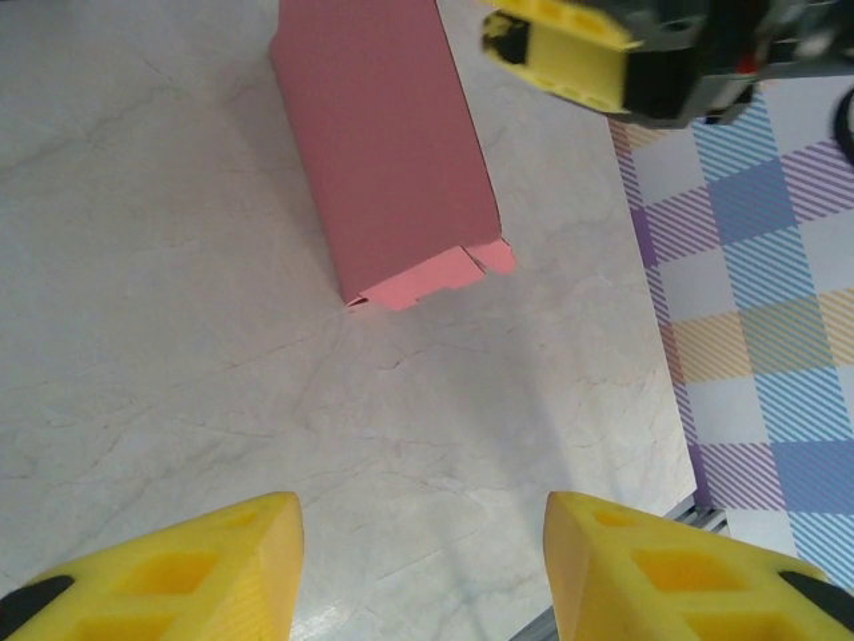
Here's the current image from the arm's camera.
To point right at the thin pink card paper box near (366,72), I need to shift 30 mm to the left and 70 mm up.
Projected onto the approach axis, the distance from the fingertips to the thin pink card paper box comes to 260 mm.
